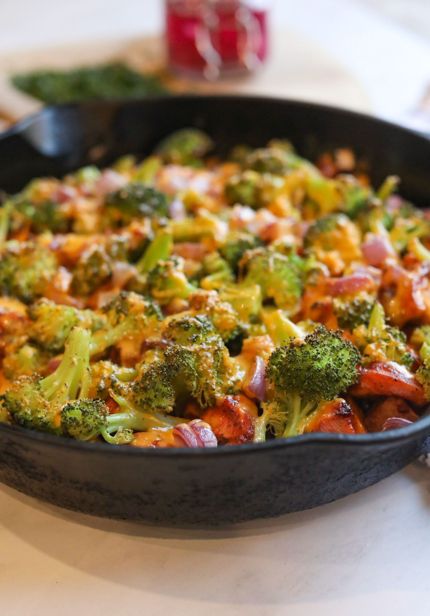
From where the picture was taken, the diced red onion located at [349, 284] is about 52.0 cm away.
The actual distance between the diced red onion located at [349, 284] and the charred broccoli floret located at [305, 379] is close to 8.7 cm.
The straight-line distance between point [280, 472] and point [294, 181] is 27.3 cm.
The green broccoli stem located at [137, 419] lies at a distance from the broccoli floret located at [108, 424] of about 1.6 cm.
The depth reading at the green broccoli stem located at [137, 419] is 46.2 cm.
